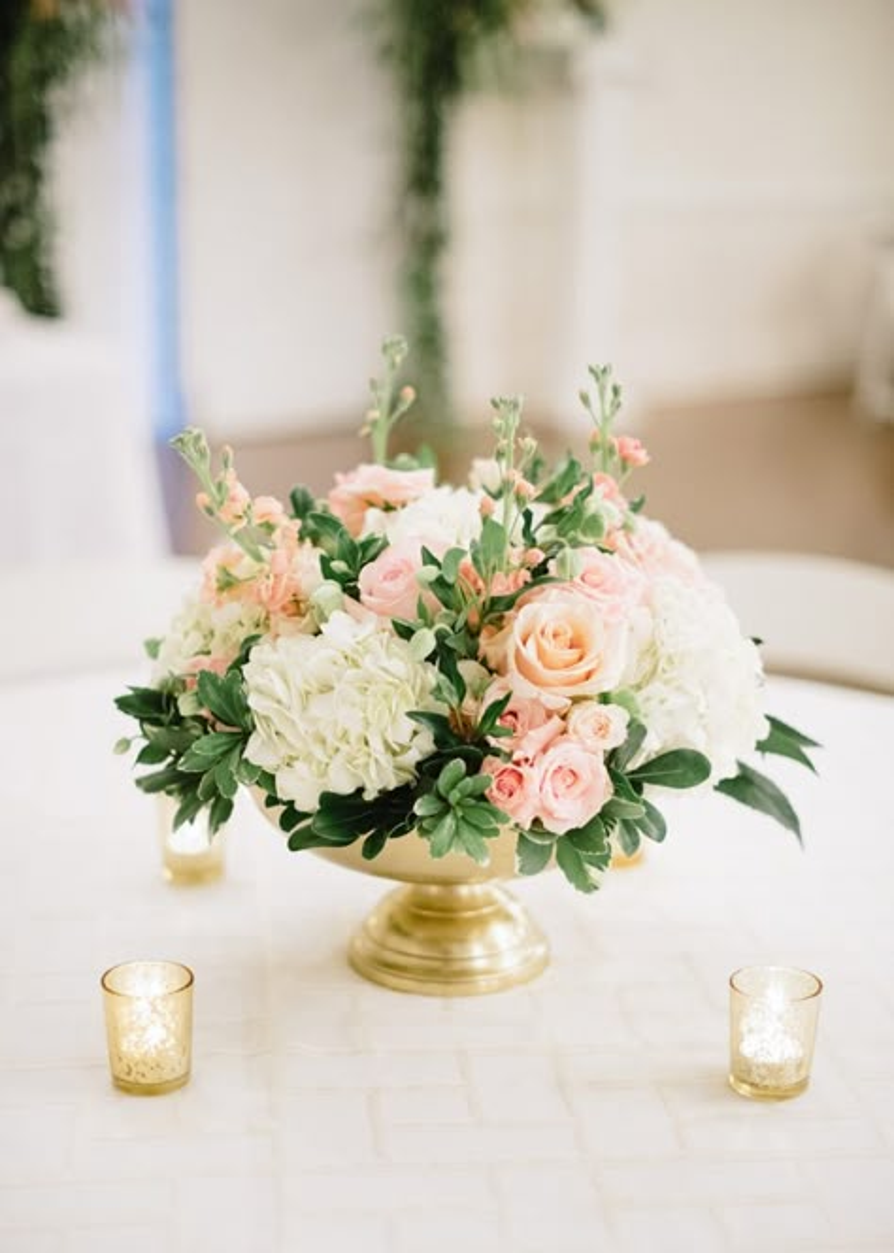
Input: I need the width of the pink floral arrangement.
[A] 2.0 ft [B] 1.1 ft [C] 3.9 ft
Output: B
Input: What does the gold metal bowl measure lengthwise?
[A] 1.1 ft [B] 2.0 ft [C] 0.4 ft [D] 0.6 ft
Output: D
Input: how long is the thing, the gold mercury glass votive @ (149, 1025)
Measure in feet.
Output: 0.2 ft
Input: Would you say the gold mercury glass votive @ (149, 1025) is wider than 0.26 ft?
[A] No [B] Yes
Output: A
Input: How far does the white hydrangea bloom @ (698, 678) lie from the point of view of this shot?
[A] 4.6 ft [B] 1.0 ft [C] 2.2 ft
Output: A
Input: How far would I have to move to get from the votive candle holder @ (772, 1031) to the pink floral arrangement @ (457, 655) in a straight line?
[A] 0.4 ft [B] 0.9 ft
Output: B
